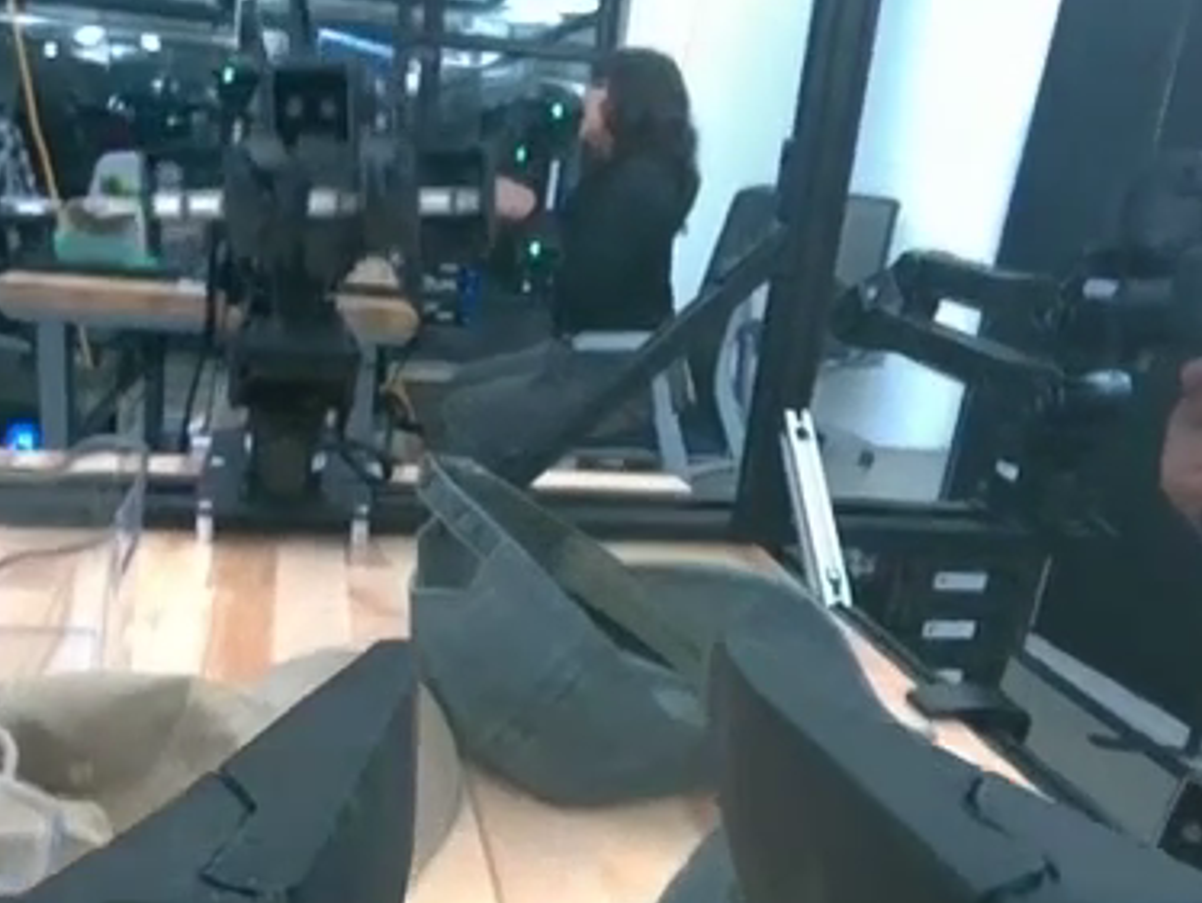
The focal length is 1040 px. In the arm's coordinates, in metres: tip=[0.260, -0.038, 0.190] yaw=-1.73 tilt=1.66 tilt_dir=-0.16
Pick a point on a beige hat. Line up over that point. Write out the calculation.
Beige hat: pixel (1, 772)
Going straight down, the gripper lands: below the picture
Offset right in the picture ≈ -0.145 m
Offset up in the picture ≈ 0.172 m
Picture right, in the arm's axes = (cos(yaw), sin(yaw)) = (cos(-1.73), sin(-1.73)) = (-0.159, -0.987)
Picture up, in the arm's axes = (-sin(yaw), cos(yaw)) = (0.987, -0.159)
Move = offset right * picture right + offset up * picture up = -0.145 * (-0.159, -0.987) + 0.172 * (0.987, -0.159) = (0.193, 0.116) m
New position = tip + move = (0.260, -0.038) + (0.193, 0.116) = (0.453, 0.078) m
Length of the move = sqrt(0.193^2 + 0.116^2) = 0.225 m
Lined up before the move (within 0.02 m)? 0.225 >= 0.02, so no
